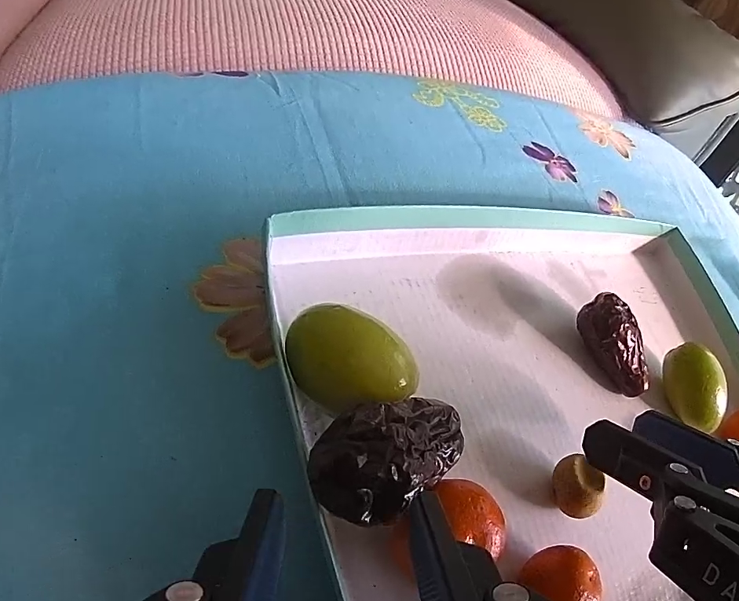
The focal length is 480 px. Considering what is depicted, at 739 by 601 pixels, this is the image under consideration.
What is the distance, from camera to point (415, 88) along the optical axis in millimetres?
357

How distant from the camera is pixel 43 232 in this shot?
198 millimetres

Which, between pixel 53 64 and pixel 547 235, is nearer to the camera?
pixel 547 235

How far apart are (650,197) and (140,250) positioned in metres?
0.397

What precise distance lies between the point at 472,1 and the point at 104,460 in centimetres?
64.6

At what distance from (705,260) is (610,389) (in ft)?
0.700

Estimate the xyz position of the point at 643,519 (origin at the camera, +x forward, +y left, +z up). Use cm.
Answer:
(18.8, -13.5, -9.9)

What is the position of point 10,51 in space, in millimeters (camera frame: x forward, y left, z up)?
(337, 346, 271)

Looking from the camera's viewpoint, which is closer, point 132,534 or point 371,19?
point 132,534

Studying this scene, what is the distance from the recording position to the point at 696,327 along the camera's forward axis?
28.0 cm

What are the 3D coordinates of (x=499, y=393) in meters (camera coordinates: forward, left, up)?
(0.205, -0.058, -0.040)

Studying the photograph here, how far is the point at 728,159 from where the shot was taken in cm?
86.7

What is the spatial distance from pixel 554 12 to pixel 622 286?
22.64 inches

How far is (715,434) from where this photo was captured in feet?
0.771

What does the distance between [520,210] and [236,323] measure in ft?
0.503

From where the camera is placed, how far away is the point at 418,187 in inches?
10.96

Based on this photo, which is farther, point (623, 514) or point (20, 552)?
point (623, 514)

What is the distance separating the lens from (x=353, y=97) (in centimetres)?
32.4

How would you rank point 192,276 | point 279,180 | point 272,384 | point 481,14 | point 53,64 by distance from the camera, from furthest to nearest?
1. point 481,14
2. point 53,64
3. point 279,180
4. point 192,276
5. point 272,384

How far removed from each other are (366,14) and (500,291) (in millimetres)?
351

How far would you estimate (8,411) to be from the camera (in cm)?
14.6

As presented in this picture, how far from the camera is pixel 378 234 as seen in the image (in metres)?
0.222

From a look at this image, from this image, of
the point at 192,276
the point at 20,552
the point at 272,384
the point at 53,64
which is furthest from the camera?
the point at 53,64
